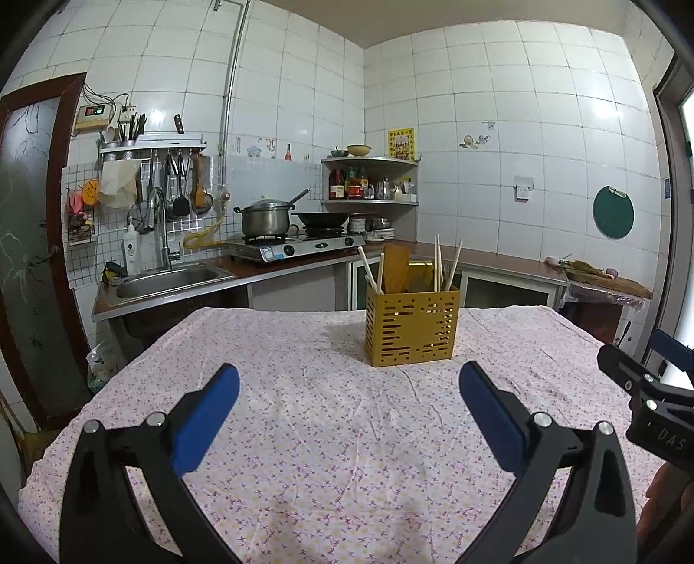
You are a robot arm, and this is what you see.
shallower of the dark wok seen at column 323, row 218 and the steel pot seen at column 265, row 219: the steel pot
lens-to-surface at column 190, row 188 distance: 116 cm
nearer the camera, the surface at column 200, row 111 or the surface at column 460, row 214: the surface at column 200, row 111
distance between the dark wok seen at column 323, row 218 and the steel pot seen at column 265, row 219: 39 cm
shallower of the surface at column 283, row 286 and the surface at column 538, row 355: the surface at column 538, row 355
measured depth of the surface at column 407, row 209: 206 cm
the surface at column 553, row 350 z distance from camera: 43 cm
